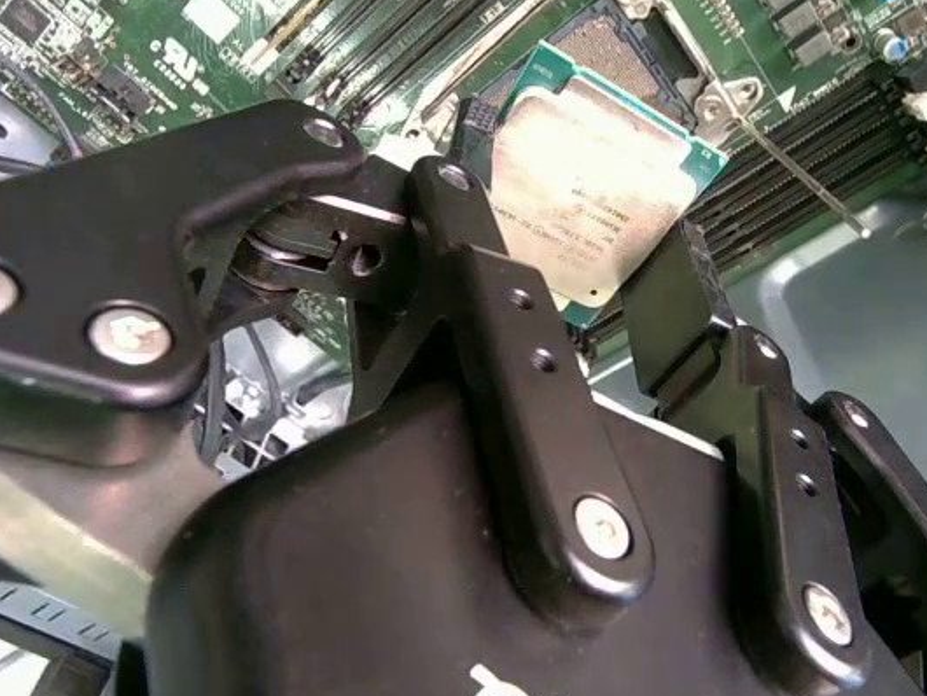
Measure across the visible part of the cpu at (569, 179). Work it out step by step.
True size ≈ 4.4 cm
Endpoints: (493, 131), (660, 237)
Size in the image = √((660 − 493)² + (237 − 131)²) = 198 px
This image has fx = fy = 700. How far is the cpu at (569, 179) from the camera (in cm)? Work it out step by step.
Depth = focal length × true size ÷ size in the image = 700 × 4.4 ÷ 198 = 15.6 cm
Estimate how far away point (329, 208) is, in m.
0.103
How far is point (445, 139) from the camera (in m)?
0.225
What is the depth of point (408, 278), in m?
0.113
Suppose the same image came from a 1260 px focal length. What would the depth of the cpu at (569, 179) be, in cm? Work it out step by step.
Depth = focal length × true size ÷ size in the image = 1260 × 4.4 ÷ 198 = 28.0 cm
